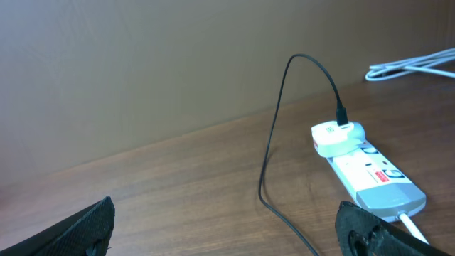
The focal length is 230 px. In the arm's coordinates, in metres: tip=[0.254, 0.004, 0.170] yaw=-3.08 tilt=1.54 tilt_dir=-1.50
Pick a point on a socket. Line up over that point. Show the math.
Socket: pixel (370, 174)
Where the gripper would land: below the picture
Gap right in the picture: about 0.140 m
Gap up in the picture: about 0.168 m
Picture right, in the arm's axes = (cos(yaw), sin(yaw)) = (cos(-3.08), sin(-3.08)) = (-0.998, -0.062)
Picture up, in the arm's axes = (-sin(yaw), cos(yaw)) = (0.062, -0.998)
Move = gap right * picture right + gap up * picture up = 0.140 * (-0.998, -0.062) + 0.168 * (0.062, -0.998) = (-0.129, -0.176) m
Target = tip + move = (0.254, 0.004) + (-0.129, -0.176) = (0.125, -0.172) m
Distance to move = sqrt((-0.129)^2 + (-0.176)^2) = 0.218 m
Lined up before the move (within 0.02 m)? 0.218 >= 0.02, so no
